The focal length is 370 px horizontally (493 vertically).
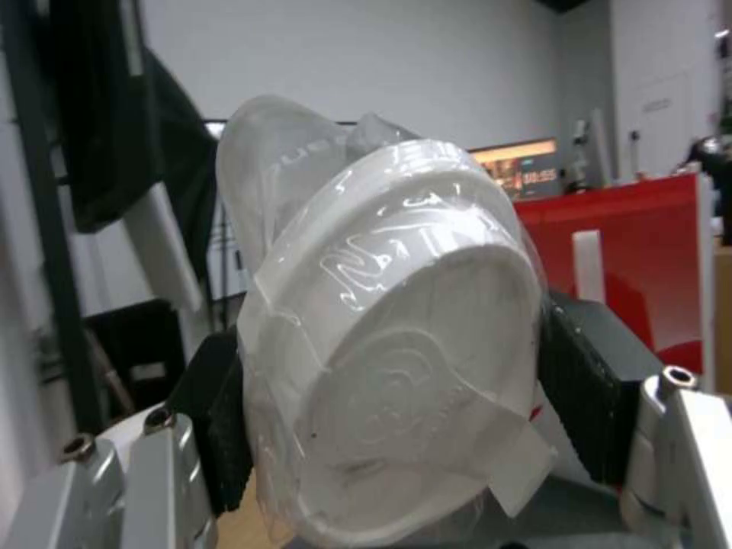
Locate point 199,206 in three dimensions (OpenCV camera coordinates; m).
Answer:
(-0.546, -0.177, 1.227)

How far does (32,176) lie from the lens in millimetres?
650

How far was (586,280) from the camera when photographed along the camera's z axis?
42.2 centimetres

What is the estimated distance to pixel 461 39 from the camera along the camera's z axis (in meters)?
3.763

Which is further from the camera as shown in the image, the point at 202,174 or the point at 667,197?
the point at 202,174

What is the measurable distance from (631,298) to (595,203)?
0.295ft

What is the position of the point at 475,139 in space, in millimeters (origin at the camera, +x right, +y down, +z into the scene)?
(1176, -1100, 3924)

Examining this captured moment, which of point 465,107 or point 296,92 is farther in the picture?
point 465,107

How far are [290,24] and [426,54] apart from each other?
138.0cm

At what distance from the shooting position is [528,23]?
170.97 inches

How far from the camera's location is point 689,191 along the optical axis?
363 millimetres

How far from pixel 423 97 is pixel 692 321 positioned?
3.416 metres

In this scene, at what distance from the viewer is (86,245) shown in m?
2.153

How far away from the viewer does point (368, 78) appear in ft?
10.490

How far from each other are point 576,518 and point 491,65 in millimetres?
4237

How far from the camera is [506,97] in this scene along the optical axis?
164.71 inches

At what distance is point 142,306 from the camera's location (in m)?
2.293

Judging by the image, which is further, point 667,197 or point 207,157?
point 207,157

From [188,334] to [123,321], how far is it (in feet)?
1.230

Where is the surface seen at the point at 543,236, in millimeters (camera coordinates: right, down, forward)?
(221, -38, 457)

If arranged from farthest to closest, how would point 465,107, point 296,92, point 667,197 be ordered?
point 465,107
point 296,92
point 667,197

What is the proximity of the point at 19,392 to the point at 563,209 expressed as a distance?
70.3 centimetres

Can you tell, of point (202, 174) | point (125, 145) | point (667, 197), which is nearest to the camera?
point (667, 197)
